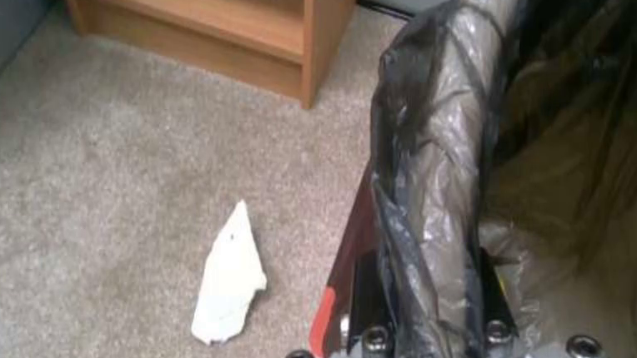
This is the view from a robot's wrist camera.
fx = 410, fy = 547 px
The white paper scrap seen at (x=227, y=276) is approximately 0.069 meters in width.
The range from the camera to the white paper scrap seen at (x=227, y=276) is 0.440 meters.
